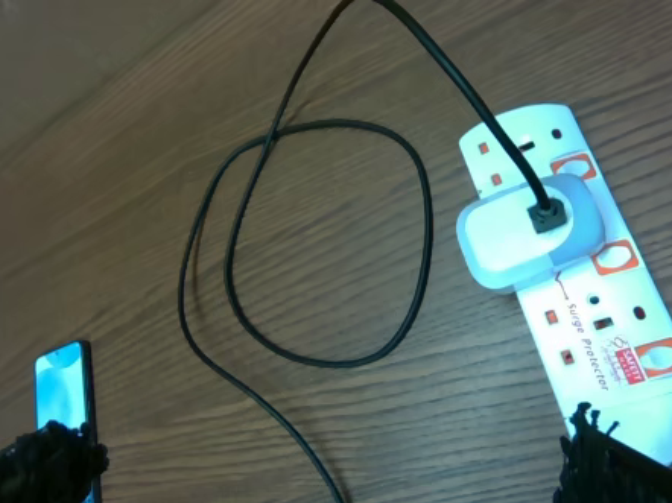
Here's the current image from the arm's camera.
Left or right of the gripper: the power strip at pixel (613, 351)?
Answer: right
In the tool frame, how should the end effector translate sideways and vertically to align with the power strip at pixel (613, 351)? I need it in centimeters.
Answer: right by 14.2 cm, then down by 6.9 cm
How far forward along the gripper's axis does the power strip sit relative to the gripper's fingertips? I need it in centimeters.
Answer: roughly 13.8 cm
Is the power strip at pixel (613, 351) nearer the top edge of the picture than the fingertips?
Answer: yes
